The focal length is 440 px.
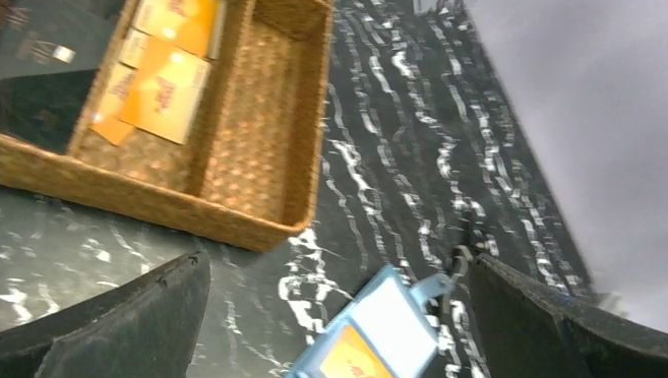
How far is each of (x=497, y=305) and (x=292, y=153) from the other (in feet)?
1.061

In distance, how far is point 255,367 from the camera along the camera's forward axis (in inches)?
13.66

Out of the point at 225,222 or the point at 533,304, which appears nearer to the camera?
the point at 533,304

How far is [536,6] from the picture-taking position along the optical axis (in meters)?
0.707

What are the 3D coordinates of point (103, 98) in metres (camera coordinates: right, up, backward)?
(-0.179, 0.071, -0.348)

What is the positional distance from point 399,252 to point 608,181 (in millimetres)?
428

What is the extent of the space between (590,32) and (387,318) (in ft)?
1.801

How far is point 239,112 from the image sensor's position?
16.59 inches

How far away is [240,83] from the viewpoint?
0.435 metres

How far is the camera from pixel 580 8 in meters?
0.657

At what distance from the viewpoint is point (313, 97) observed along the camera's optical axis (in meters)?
0.419

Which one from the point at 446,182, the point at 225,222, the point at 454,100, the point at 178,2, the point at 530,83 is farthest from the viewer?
the point at 530,83

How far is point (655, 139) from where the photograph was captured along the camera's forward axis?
62.8 cm

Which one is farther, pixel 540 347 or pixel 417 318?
pixel 417 318

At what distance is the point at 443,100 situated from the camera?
0.629 metres

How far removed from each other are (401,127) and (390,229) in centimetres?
14.1

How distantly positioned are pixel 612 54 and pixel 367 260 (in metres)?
0.505

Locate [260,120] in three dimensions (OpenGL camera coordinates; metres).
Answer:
(-0.071, 0.066, -0.432)

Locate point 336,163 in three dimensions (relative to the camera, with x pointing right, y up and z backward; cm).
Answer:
(0.3, 2.7, -47.1)

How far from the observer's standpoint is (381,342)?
0.409 metres

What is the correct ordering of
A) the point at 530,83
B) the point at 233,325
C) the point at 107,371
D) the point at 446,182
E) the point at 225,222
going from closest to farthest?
the point at 107,371, the point at 225,222, the point at 233,325, the point at 446,182, the point at 530,83

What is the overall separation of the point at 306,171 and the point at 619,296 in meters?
0.639

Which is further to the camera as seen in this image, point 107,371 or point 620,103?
point 620,103
